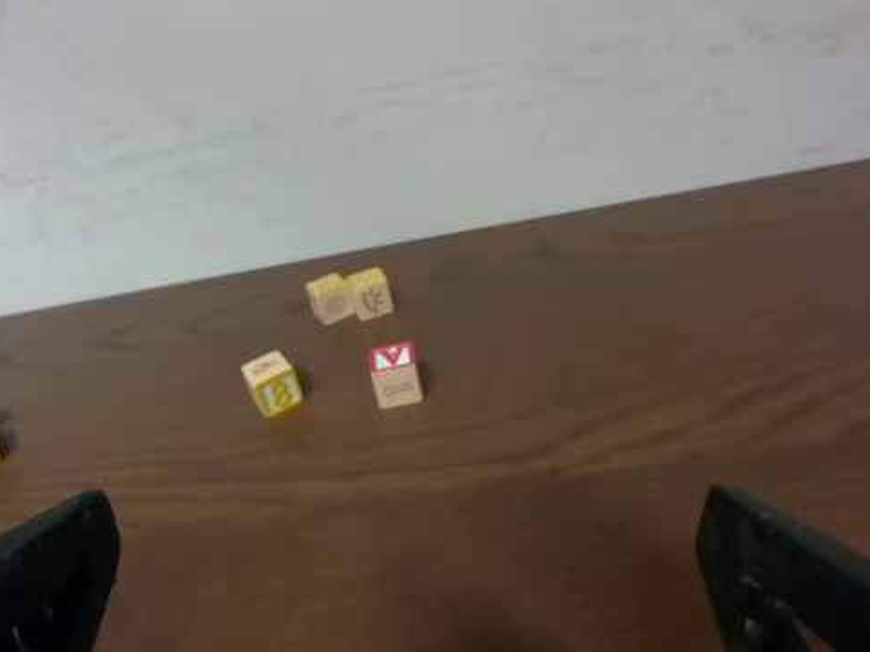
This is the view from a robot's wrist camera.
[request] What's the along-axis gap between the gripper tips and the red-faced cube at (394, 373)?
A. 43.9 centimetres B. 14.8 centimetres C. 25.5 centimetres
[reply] C. 25.5 centimetres
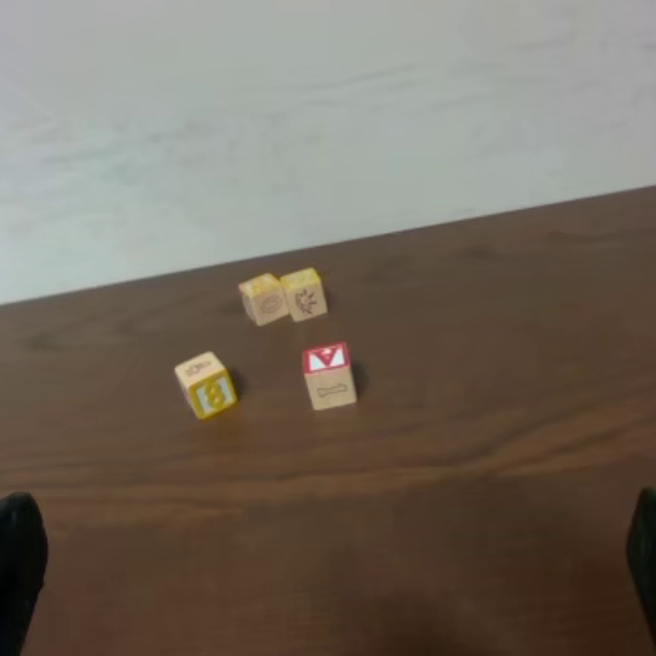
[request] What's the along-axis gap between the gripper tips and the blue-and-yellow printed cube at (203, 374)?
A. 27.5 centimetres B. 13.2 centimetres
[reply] A. 27.5 centimetres
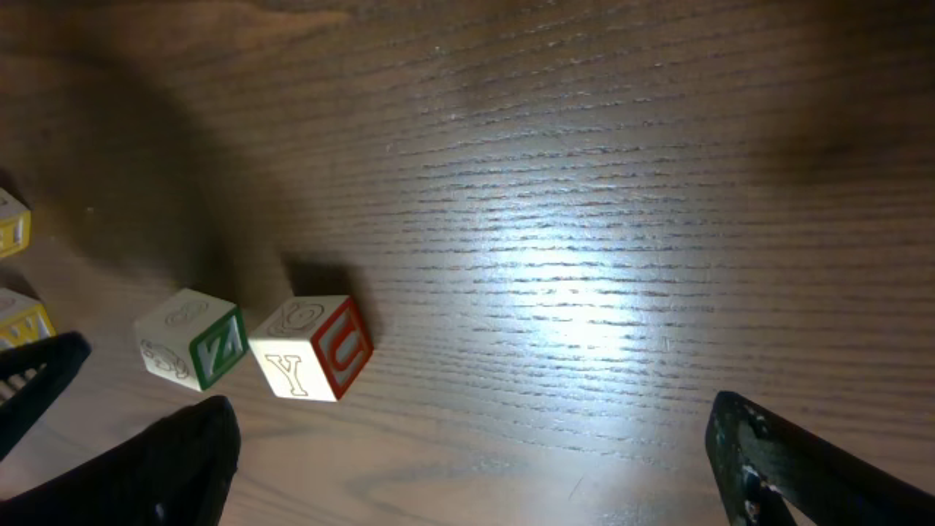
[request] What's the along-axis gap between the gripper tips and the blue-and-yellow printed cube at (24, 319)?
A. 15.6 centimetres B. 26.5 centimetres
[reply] A. 15.6 centimetres
